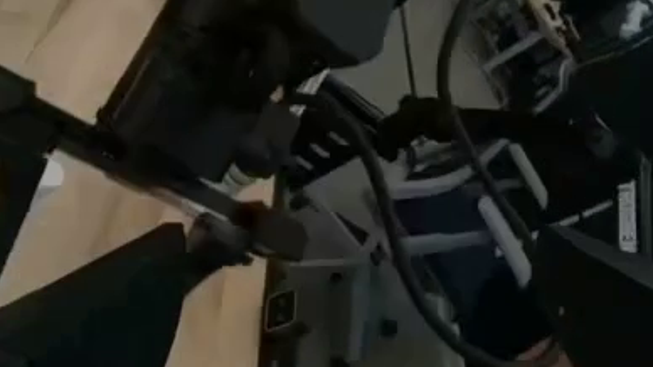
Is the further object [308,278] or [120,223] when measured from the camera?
[308,278]

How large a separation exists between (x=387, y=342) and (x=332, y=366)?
38.6 centimetres

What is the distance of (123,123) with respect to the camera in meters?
0.246

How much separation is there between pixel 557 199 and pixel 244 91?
6.720 feet

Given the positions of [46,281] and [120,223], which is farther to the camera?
[120,223]

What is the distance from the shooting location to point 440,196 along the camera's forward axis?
5.403 feet

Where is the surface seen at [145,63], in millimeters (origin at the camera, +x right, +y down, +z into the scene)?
(-86, -57, 255)

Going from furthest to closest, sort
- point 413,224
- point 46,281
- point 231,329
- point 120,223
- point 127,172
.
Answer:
point 413,224 → point 231,329 → point 120,223 → point 46,281 → point 127,172

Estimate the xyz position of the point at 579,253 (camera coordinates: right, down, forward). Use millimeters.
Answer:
(43, 12, 93)

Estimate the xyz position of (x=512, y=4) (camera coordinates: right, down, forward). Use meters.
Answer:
(1.839, -1.776, 5.321)

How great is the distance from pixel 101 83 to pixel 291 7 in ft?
1.464

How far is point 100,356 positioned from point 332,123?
0.891 m

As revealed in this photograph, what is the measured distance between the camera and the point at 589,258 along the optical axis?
90 mm

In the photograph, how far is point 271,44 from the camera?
0.231 m

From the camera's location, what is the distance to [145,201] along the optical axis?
56.7 cm

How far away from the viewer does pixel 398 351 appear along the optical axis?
231.4 cm

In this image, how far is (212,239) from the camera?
0.265 m

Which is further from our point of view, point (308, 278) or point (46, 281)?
point (308, 278)

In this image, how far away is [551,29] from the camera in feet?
15.753

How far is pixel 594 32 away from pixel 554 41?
349 millimetres

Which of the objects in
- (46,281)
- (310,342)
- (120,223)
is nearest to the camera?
(46,281)

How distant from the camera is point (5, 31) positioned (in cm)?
52.6

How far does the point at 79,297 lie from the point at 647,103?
275.2cm
